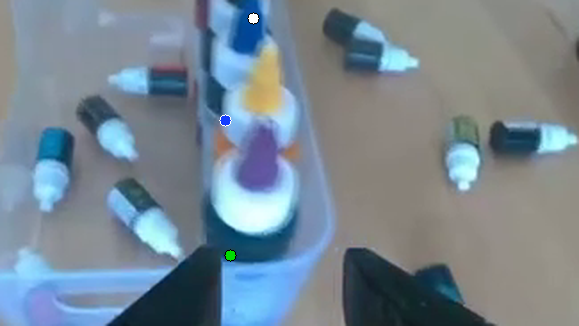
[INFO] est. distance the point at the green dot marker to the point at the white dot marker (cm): 9.6
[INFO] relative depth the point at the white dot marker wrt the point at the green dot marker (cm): 3.2
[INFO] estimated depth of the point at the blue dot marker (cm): 21.9
